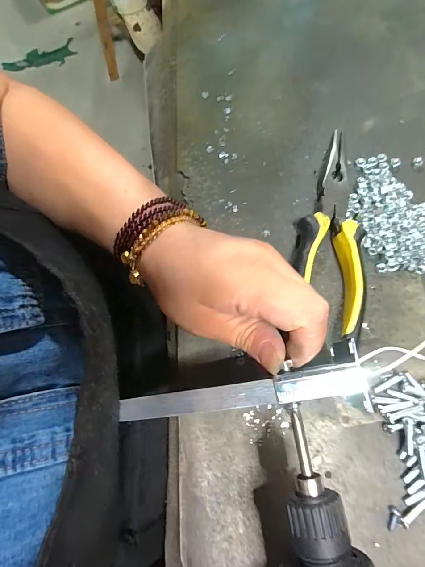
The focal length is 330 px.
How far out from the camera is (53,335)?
7.13 inches

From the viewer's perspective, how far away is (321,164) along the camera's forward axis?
0.293 metres

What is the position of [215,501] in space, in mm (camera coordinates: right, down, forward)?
(2, 147, 223)

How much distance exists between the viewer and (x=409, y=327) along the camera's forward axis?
0.247 meters

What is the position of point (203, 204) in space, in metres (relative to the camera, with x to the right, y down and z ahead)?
(-0.008, -0.068, 0.285)

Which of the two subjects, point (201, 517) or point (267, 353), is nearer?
point (267, 353)

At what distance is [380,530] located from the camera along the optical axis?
217 millimetres

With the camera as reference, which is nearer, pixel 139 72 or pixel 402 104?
pixel 402 104

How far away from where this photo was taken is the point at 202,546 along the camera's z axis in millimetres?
215

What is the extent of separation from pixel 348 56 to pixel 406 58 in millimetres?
55

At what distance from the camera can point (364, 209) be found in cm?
27.3

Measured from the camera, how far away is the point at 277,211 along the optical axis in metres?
0.283

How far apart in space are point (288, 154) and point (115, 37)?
1.394 meters

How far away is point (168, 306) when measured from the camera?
192mm

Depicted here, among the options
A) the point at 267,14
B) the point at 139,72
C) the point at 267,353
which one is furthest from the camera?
the point at 139,72

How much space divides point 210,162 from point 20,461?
0.255m

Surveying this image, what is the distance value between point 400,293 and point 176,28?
334mm

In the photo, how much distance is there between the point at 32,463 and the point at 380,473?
0.708 feet

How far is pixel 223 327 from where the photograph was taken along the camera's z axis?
185mm

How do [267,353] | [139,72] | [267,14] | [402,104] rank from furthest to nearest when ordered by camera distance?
1. [139,72]
2. [267,14]
3. [402,104]
4. [267,353]

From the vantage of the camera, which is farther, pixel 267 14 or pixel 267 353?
pixel 267 14

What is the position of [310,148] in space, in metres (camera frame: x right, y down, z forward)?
(0.088, -0.121, 0.297)

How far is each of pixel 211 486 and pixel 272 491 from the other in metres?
0.041
